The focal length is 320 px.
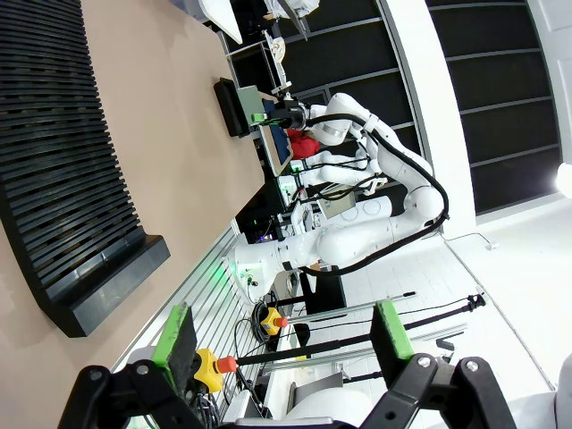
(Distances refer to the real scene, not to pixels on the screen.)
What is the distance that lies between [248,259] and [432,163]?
446.0cm

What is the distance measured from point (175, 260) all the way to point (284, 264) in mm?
655

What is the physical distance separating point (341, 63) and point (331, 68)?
188 mm

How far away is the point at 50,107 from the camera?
0.827ft

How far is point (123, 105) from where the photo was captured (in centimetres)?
42.3

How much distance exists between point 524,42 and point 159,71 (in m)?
6.038

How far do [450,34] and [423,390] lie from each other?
5.543 meters

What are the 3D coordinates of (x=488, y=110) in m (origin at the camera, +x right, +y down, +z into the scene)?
(3.353, -1.802, 4.415)

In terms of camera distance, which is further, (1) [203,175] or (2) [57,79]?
(1) [203,175]

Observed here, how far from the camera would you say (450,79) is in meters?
4.123

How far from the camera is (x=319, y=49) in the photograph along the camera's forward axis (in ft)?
14.628

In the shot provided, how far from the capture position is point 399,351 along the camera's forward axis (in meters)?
0.103

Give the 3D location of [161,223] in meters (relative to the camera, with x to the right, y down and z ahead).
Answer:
(-0.188, 0.007, 0.467)

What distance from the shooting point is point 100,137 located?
1.091 ft

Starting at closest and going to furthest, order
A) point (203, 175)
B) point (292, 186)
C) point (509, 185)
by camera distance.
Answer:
1. point (203, 175)
2. point (292, 186)
3. point (509, 185)

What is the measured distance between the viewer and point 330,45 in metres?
4.410

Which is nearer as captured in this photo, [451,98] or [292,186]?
[292,186]

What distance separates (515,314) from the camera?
2.833 m

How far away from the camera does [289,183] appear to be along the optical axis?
87.30 inches

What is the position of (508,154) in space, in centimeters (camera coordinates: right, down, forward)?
(386.6, -113.3, 462.7)

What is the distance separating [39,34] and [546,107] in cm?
654.1

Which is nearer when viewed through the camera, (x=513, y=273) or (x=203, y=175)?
(x=203, y=175)

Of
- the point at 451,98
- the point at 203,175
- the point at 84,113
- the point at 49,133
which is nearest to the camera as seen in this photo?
the point at 49,133
